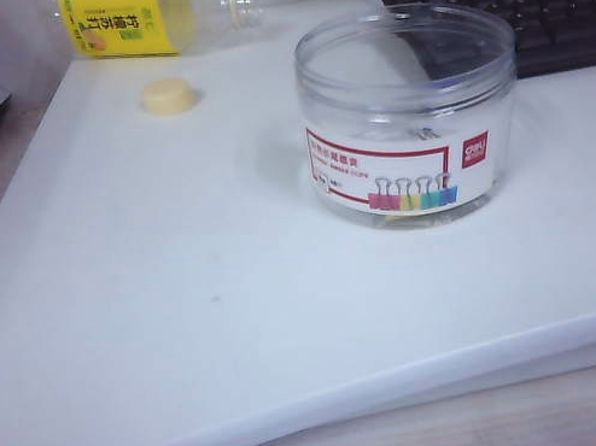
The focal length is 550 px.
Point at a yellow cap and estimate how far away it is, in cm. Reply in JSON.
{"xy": [169, 95], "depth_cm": 36.8}
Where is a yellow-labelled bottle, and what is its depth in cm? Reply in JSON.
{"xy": [133, 13], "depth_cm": 42.6}
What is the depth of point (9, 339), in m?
0.23
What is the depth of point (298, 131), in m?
0.34
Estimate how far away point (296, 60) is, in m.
0.24
